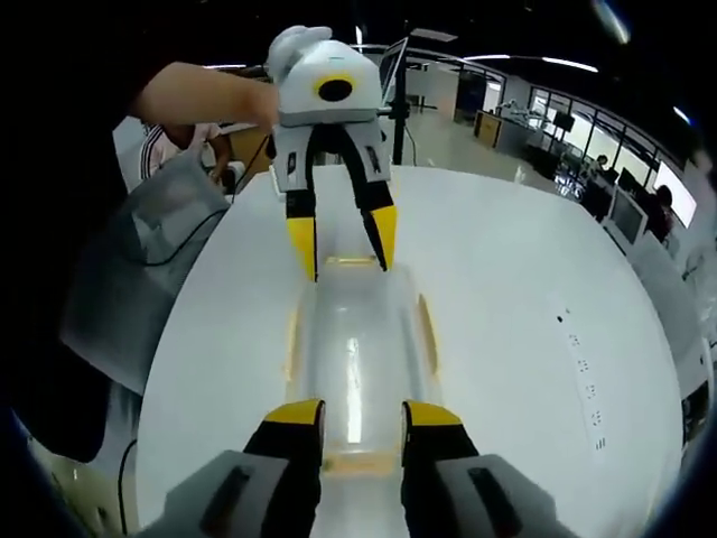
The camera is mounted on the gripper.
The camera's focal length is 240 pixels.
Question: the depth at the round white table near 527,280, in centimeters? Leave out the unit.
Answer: 31.1

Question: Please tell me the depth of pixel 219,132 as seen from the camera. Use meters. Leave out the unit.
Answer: 0.769

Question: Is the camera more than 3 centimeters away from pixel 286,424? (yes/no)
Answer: yes

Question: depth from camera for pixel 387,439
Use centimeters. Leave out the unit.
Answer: 18.3

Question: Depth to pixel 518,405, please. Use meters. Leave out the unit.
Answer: 0.193

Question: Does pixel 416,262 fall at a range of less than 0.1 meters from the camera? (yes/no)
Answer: no

